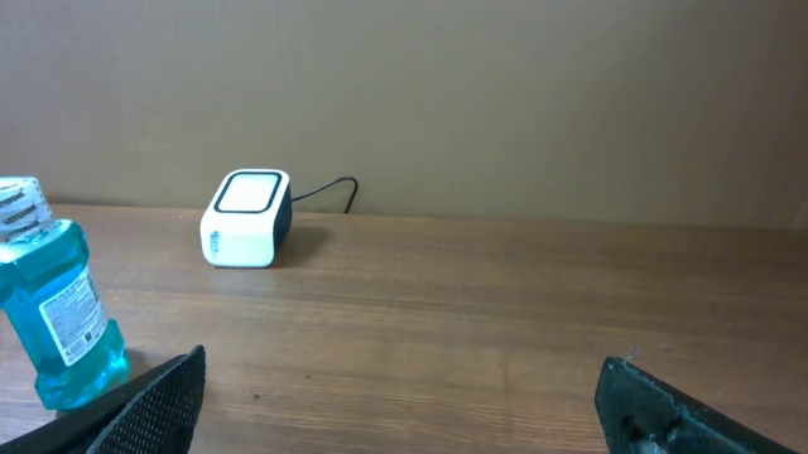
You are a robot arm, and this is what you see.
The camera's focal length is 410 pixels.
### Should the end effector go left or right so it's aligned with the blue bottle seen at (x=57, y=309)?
left

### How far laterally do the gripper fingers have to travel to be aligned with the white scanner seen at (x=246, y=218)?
left by 18.4 cm

